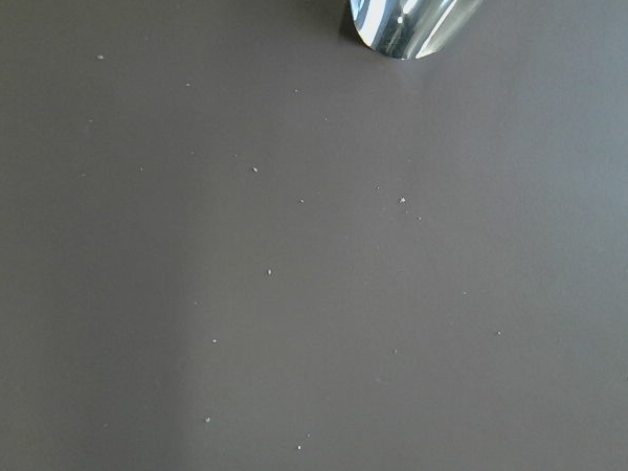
Q: How far away does the point at (x=332, y=80) sit from the point where this was shot? Give it in millimeters.
A: 323
Q: What distance is the point at (x=172, y=196) from the camera at? Give it in millimeters.
A: 320
Q: how far is it the point at (x=189, y=69) to the point at (x=172, y=196)
Give it in millimeters.
A: 82
Q: Is the point at (x=204, y=396) in excess of 640 millimetres from the lens? Yes or no?
A: no
Q: Can you estimate how far the point at (x=106, y=433) is from the point at (x=25, y=126)? Give it in millimeters.
A: 209
Q: How far off is the point at (x=106, y=433) from whoever took this picture? Give it in millimeters.
A: 330
Q: Compute the depth of the point at (x=506, y=197) in camera coordinates. Give it in millimeters.
A: 342
